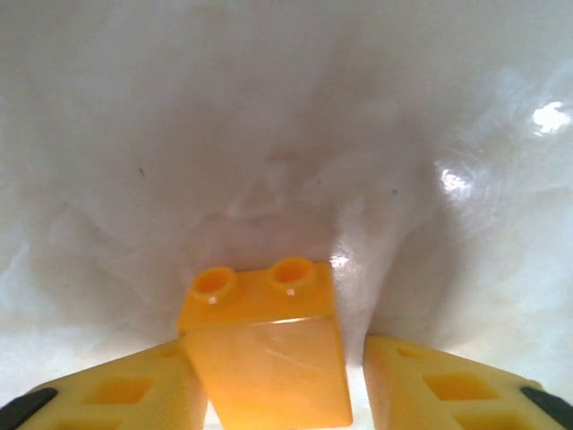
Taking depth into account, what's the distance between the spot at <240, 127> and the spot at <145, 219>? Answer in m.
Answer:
0.029 metres
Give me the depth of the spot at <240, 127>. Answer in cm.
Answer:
6.3 centimetres
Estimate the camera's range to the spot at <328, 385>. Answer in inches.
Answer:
3.0 inches
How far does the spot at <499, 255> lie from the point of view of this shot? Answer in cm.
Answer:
7.5 centimetres
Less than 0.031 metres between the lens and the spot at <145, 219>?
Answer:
Nope
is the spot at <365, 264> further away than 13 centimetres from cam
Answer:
Nope
